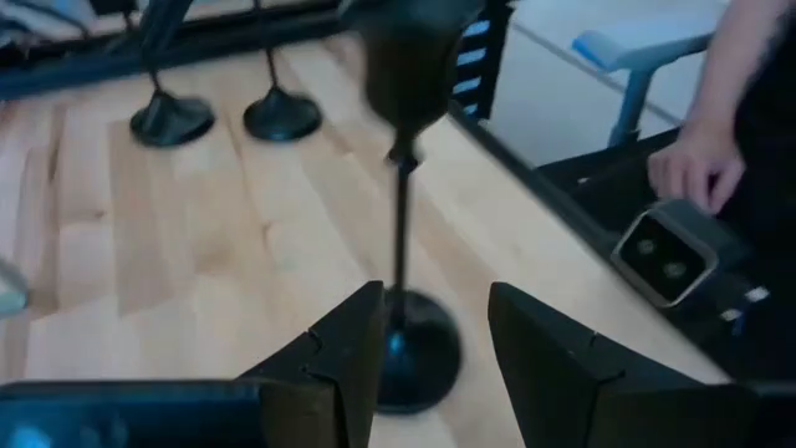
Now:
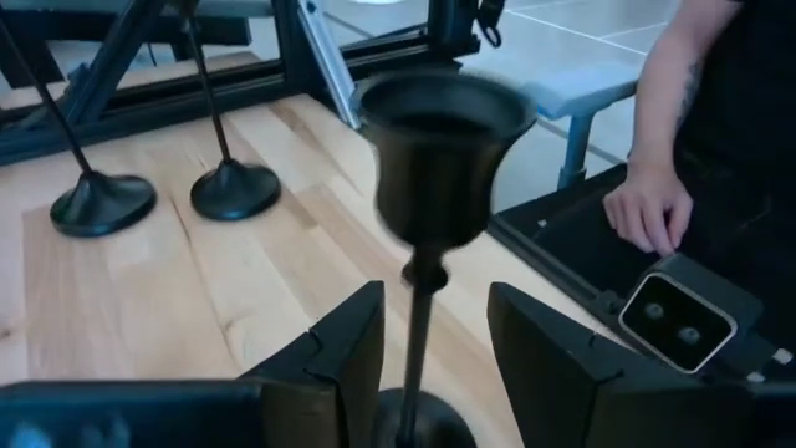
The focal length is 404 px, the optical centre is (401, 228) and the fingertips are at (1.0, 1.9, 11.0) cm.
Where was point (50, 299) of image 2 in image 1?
[129, 193]
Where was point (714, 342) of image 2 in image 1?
[694, 276]
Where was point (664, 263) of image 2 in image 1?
[661, 203]
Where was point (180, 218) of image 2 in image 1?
[234, 136]
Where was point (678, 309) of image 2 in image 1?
[666, 245]
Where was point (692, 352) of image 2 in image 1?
[674, 284]
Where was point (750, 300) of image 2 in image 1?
[734, 238]
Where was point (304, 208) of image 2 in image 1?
[341, 136]
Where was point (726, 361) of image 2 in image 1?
[704, 295]
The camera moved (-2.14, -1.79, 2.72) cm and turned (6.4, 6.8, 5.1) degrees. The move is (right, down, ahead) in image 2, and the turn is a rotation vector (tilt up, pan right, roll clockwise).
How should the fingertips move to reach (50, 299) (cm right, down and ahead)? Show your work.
Same point in image 1: (129, 193)
Lens distortion: small
Corrected for the turn = (129, 193) rotated by (-6.4, -6.8, -5.1) degrees = (53, 266)
Shift in y = 266 - 299 = -33 px
Pixels from centre = 266 - 228 = 38 px
Depth = (focal length * move down - pixels from centre * move ahead) / shift = (404 * (-1.79) - 38 * 2.72) / (-33) = (-723.16 - 103.36) / (-33) = -826.52 / (-33) = 25.0 cm
Right of the camera: about -22.0 cm
Down from the camera: about 4.5 cm
Offset = (right, down, depth) - fingertips = (-22.0, 4.5, 25.0) - (1.0, 1.9, 11.0) = (-23.0, 2.6, 14.0) cm
Would the fingertips close on that exact spot? no
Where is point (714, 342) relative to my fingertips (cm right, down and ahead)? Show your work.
Same point in image 1: (694, 276)
Lens distortion: small
Corrected for the turn = (694, 276) rotated by (-6.4, -6.8, -5.1) degrees = (635, 294)
Shift in x = 635 - 714 = -79 px
Pixels from centre = 635 - 401 = 234 px
Depth = (focal length * move right - pixels from centre * move ahead) / shift = (404 * (-2.14) - 234 * 2.72) / (-79) = (-864.56 - 636.48) / (-79) = -1501.04 / (-79) = 19.0 cm
Right of the camera: about 14.9 cm
Down from the camera: about 5.5 cm
Offset = (right, down, depth) - fingertips = (14.9, 5.5, 19.0) - (1.0, 1.9, 11.0) = (13.9, 3.6, 8.0) cm
Would the fingertips close on that exact spot? no
